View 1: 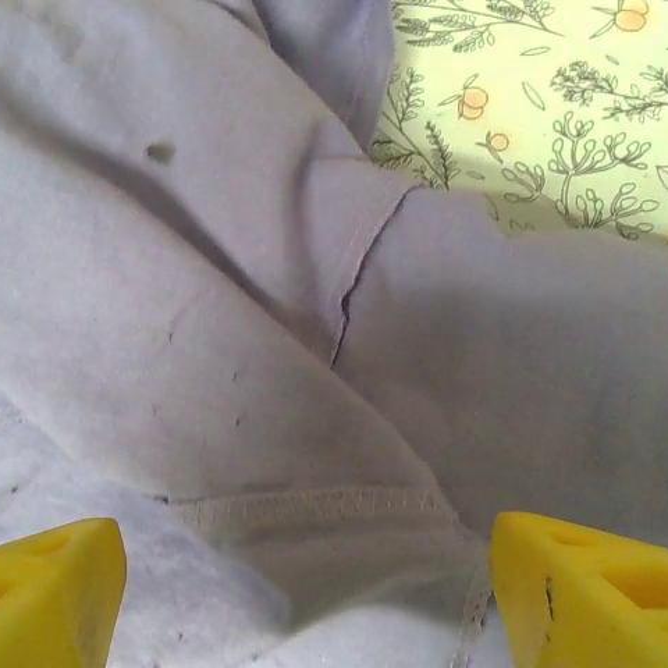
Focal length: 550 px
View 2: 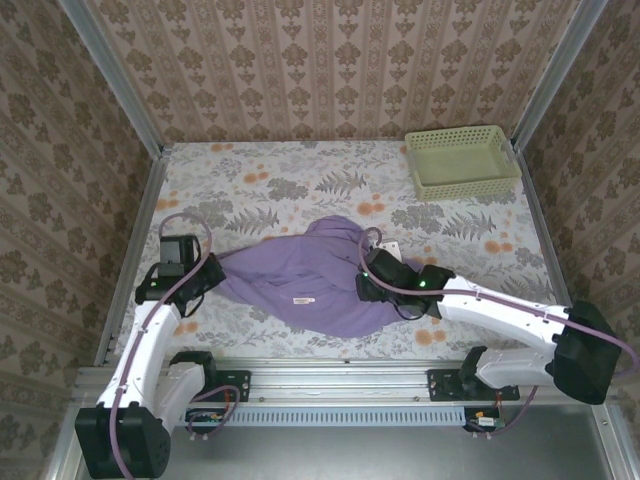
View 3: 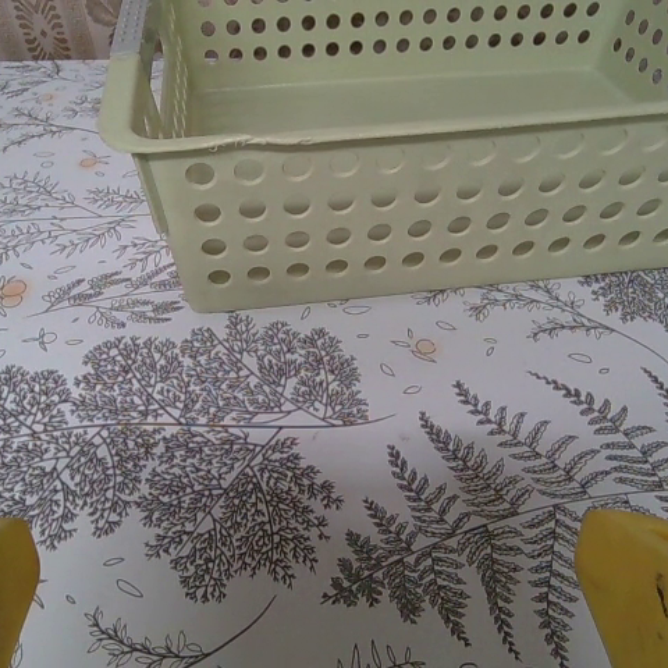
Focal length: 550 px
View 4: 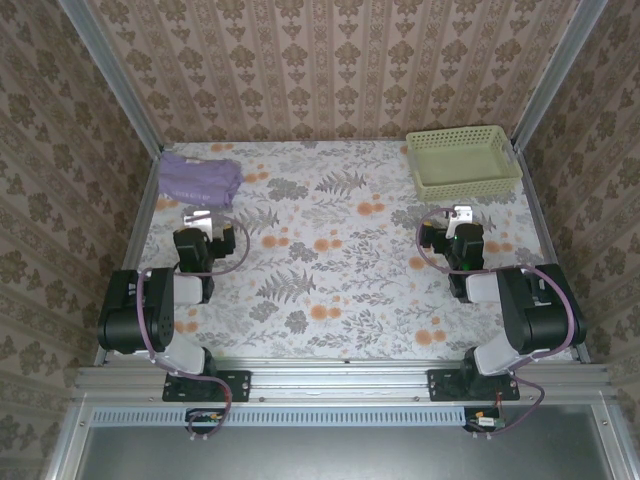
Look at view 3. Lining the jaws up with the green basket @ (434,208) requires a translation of 4.7 cm right and 3.1 cm up.
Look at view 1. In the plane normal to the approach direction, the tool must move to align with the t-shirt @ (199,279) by 2.8 cm left and 2.3 cm up.
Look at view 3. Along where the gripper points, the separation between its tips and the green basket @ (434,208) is 12.1 cm.
